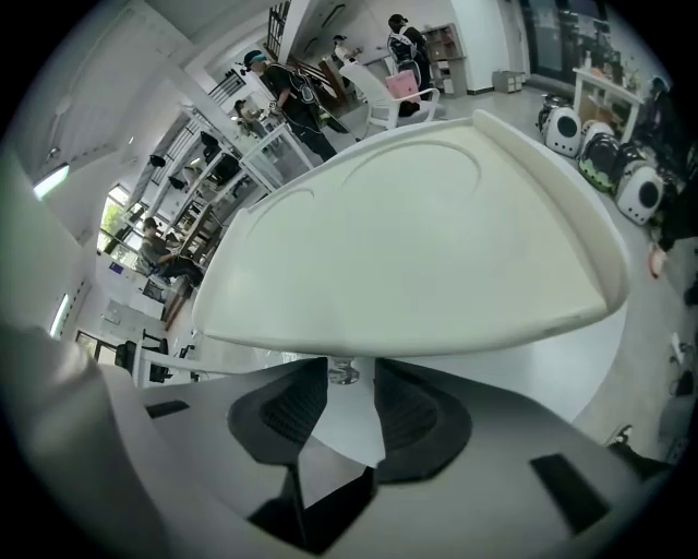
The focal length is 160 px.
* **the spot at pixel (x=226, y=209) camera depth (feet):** 9
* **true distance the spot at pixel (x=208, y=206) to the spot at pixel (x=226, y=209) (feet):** 4
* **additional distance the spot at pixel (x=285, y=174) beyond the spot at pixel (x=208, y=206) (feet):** 3
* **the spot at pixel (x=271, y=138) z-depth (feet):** 4
